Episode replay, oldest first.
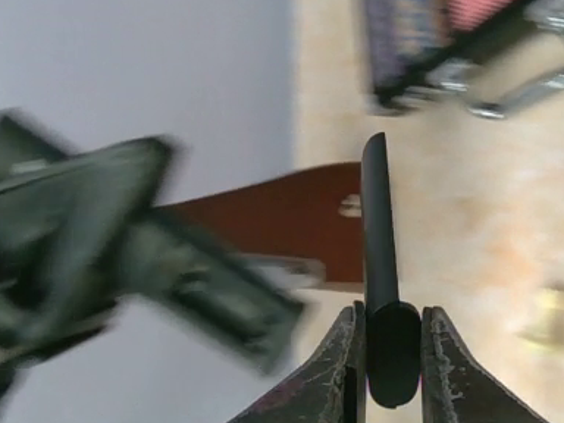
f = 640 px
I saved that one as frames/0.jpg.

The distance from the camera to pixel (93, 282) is 27.1 centimeters.
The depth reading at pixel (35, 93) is 68.8 centimeters.
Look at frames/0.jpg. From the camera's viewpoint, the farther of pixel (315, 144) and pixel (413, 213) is pixel (315, 144).
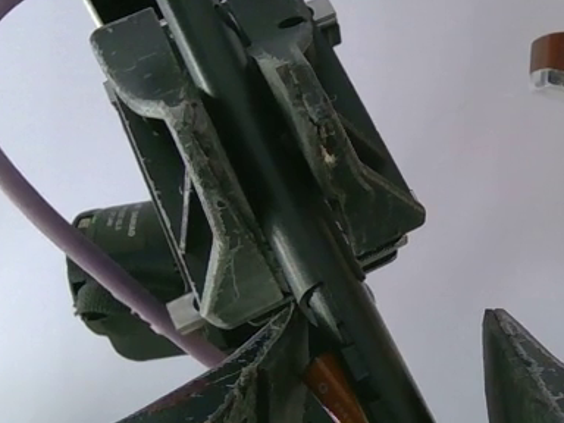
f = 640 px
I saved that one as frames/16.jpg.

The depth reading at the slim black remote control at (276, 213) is 12.9 centimeters.
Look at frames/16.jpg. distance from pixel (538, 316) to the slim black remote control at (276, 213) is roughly 67.0 centimeters
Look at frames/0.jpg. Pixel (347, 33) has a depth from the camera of 59.7 centimeters.
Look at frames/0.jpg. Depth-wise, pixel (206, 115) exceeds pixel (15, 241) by 46.9 centimeters.
